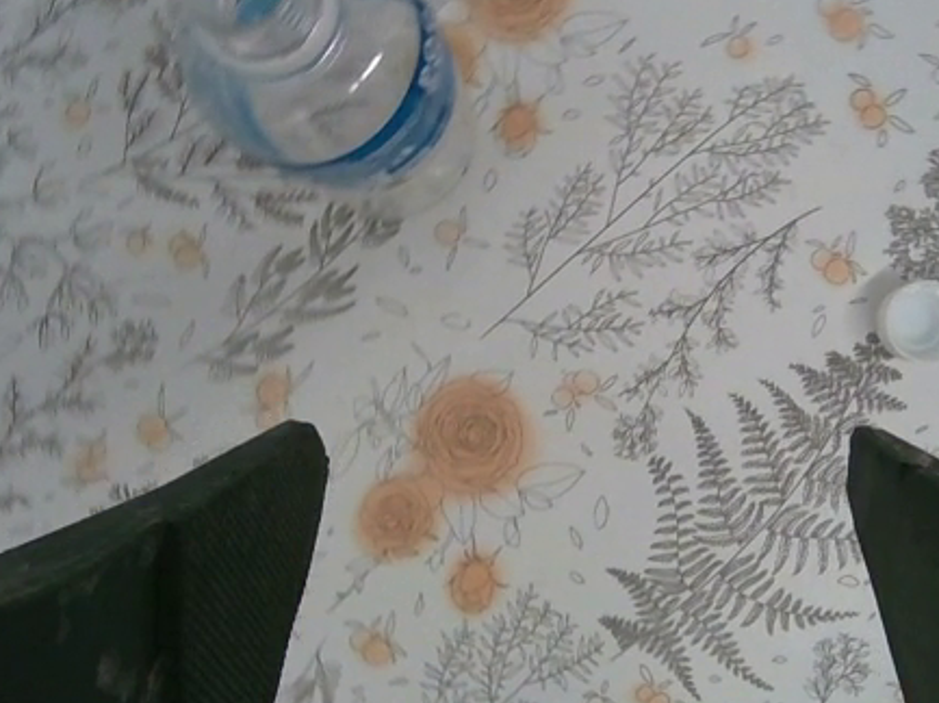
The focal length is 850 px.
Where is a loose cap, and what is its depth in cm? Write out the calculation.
Position in the image: (922, 315)
Edge pixels: (922, 280), (922, 359)
Size in the image = 359 − 280 = 79 px
Actual size ≈ 3.0 cm
Distance = focal length × actual size / size in the image = 850 × 3.0 / 79 = 32.3 cm
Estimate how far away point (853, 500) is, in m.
0.144
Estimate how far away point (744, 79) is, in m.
0.326
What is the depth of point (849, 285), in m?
0.327
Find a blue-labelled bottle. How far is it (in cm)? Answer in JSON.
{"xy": [313, 50], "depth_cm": 18.6}
